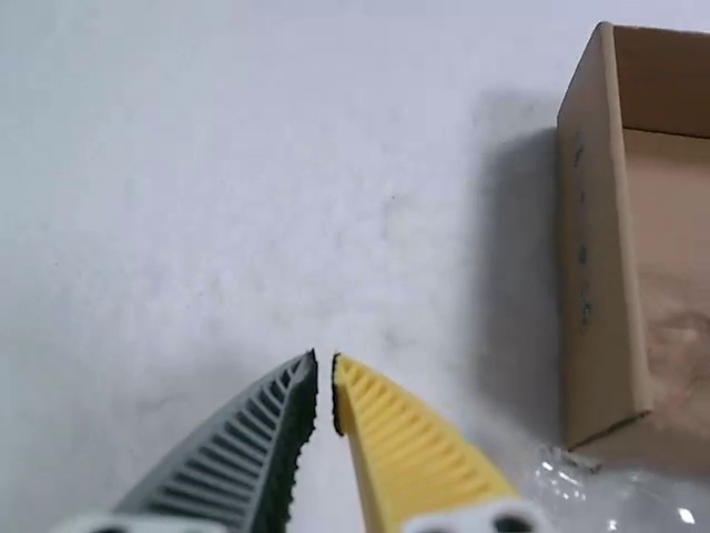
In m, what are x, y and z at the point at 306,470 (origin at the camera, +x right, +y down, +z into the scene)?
(-0.017, 0.068, 0.170)

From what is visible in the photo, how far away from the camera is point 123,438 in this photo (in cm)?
17.7

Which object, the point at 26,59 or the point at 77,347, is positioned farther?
the point at 26,59

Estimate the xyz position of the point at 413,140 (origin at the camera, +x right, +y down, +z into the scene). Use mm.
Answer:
(27, -62, 242)

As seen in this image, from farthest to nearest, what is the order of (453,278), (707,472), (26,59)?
(26,59) > (453,278) > (707,472)

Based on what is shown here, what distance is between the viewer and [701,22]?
0.911ft

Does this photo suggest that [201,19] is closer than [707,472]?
No

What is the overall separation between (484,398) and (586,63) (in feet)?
0.47

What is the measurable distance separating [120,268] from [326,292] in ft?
0.29

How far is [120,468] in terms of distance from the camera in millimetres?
172

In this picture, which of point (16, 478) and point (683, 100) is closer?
point (16, 478)

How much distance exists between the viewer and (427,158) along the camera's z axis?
0.24 meters

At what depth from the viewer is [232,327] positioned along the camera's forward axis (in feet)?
0.64

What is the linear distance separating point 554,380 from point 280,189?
0.14m

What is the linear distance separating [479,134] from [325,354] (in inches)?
5.21

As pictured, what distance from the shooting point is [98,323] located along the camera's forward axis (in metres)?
0.20

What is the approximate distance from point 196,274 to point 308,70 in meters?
0.13

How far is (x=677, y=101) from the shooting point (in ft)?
0.74

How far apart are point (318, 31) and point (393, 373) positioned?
200 millimetres

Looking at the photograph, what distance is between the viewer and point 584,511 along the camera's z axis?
0.515 feet

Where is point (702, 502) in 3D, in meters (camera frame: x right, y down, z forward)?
(0.109, 0.073, 0.156)

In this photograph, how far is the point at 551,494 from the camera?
6.34 inches

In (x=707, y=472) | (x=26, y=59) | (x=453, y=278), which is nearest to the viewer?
(x=707, y=472)
